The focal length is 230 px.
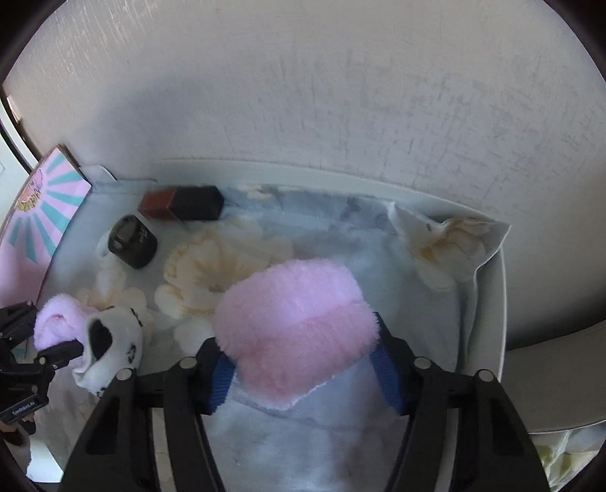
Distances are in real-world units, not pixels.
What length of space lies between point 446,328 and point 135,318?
19.7 cm

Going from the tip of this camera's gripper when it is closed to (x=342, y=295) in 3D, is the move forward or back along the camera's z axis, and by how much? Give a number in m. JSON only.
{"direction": "back", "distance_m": 0.028}

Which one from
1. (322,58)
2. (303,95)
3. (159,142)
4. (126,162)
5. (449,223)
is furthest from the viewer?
(126,162)

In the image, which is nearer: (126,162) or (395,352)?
(395,352)

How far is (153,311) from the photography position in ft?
0.463

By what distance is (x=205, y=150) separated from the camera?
5.72 inches

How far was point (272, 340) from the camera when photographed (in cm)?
8.8

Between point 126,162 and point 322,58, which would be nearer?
point 322,58

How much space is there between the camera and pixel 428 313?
0.119m

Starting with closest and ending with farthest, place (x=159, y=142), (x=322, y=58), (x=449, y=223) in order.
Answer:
(x=322, y=58)
(x=449, y=223)
(x=159, y=142)

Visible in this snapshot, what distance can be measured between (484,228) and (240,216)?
0.547 ft

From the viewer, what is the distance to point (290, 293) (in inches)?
3.71

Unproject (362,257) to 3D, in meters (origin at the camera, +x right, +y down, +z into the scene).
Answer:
(0.037, 0.001, 0.142)

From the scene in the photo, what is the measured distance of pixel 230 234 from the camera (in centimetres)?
16.3

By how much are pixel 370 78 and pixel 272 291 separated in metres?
0.100

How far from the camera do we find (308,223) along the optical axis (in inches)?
6.26

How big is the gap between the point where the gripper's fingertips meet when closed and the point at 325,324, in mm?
38

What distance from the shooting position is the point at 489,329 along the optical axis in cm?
8.9

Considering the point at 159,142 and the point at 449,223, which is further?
the point at 159,142

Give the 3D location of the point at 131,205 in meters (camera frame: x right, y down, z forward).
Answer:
(-0.182, -0.053, 0.196)

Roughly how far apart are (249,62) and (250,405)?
177 mm

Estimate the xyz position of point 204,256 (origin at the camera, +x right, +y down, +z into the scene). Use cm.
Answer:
(-7.0, 0.1, 15.7)

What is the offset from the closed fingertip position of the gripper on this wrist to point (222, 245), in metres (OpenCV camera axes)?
(-0.058, -0.044, 0.031)

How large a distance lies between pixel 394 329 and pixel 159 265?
0.567ft

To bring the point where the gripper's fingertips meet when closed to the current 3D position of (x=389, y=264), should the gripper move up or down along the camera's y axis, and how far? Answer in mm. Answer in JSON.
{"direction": "up", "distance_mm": 31}

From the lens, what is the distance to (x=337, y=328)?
92mm

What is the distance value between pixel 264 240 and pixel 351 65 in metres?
0.120
